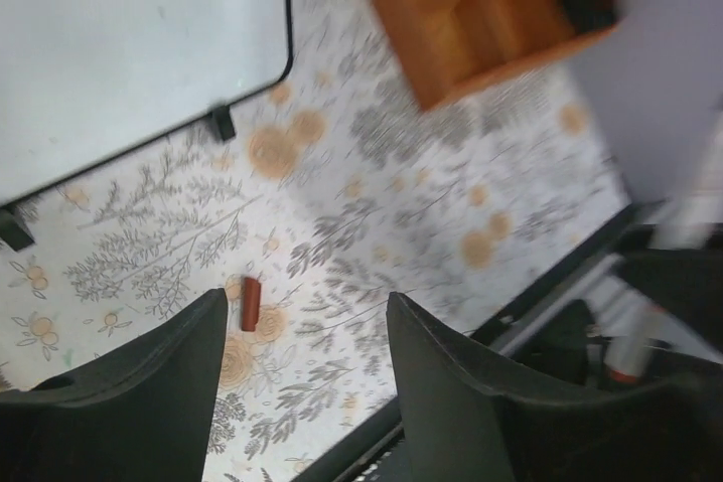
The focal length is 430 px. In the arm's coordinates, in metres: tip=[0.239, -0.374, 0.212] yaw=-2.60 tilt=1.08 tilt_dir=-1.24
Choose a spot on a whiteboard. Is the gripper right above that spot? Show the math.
Whiteboard: at (35, 85)
Where the gripper would land: (215, 311)
Offset right in the image ≈ -0.117 m
Offset up in the image ≈ 0.120 m
Image right, in the arm's axes = (cos(yaw), sin(yaw)) = (cos(-2.60), sin(-2.60)) = (-0.857, -0.516)
Image up, in the arm's axes = (-sin(yaw), cos(yaw)) = (0.516, -0.857)
Move = offset right × image right + offset up × image up = -0.117 × (-0.857, -0.516) + 0.120 × (0.516, -0.857) = (0.162, -0.042) m
New position = tip + move = (0.239, -0.374) + (0.162, -0.042) = (0.401, -0.416) m
Distance to move = √(0.162² + (-0.042)²) = 0.167 m
Lined up (within 0.02 m)? 0.167 ≥ 0.02, so no
